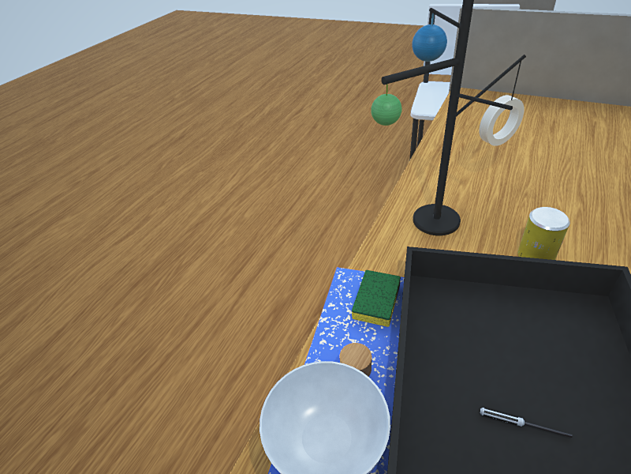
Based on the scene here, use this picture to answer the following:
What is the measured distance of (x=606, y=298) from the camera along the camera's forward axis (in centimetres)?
84.6

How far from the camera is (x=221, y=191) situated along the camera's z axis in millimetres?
2570

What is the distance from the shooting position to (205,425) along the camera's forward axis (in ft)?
4.941

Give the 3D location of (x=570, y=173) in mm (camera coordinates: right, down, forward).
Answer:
(681, -170, 1168)

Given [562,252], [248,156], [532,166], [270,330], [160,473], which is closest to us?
[562,252]

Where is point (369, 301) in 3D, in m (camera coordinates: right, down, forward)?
(0.105, 0.125, 0.847)

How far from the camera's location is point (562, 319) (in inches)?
32.11

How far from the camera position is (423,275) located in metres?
0.917

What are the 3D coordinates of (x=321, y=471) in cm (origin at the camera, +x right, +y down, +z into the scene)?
(0.9, 34.2, 64.0)

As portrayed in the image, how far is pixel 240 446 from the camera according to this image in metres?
1.443

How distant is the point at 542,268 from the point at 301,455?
1.832ft

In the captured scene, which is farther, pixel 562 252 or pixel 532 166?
pixel 532 166

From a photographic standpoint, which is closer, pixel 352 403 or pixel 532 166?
pixel 352 403

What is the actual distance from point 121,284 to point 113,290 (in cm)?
4.2

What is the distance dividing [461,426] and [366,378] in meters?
0.165

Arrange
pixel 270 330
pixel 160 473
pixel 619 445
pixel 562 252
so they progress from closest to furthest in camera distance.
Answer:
pixel 619 445, pixel 562 252, pixel 160 473, pixel 270 330

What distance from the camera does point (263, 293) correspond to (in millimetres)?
1945

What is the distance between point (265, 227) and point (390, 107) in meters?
1.592

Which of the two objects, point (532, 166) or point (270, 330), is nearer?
point (532, 166)

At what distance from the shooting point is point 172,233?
2.307 metres

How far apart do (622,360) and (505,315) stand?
19.4 centimetres

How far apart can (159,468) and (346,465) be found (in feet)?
3.363

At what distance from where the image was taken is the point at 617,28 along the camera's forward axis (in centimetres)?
131.4
